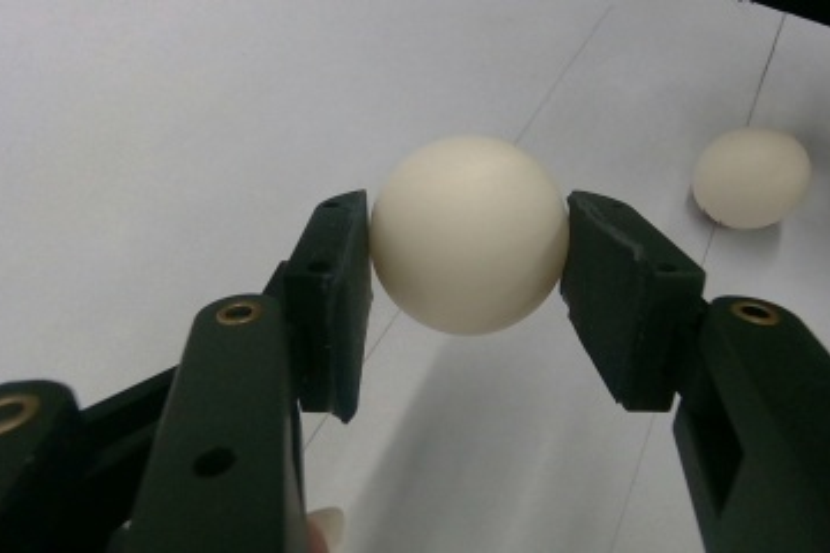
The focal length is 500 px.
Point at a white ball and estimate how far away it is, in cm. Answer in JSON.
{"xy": [752, 171], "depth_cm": 18.5}
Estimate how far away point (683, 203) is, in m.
0.22
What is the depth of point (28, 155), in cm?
19.4
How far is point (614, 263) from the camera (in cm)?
7.4
